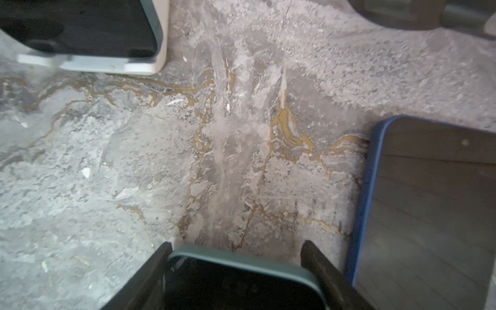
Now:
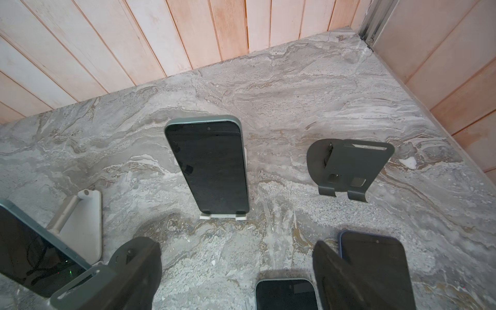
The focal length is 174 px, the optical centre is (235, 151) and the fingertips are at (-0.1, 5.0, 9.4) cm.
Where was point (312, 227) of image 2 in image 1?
[319, 109]
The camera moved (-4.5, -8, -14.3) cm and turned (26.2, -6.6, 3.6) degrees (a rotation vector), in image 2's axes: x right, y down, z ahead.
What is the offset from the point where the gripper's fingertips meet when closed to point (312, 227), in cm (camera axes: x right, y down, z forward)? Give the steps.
Same point in image 1: (319, 109)
Lens distortion: small, but non-square pixels can throw off triangulation
Depth ≈ 23.9 cm
Right of the camera ≈ 10.6 cm
Down from the camera ≈ 9.9 cm
Offset = (right, down, depth) - fingertips = (10.6, 9.9, 23.9) - (-0.1, 5.0, 9.4) = (10.7, 4.9, 14.5) cm
Between the fingers? no
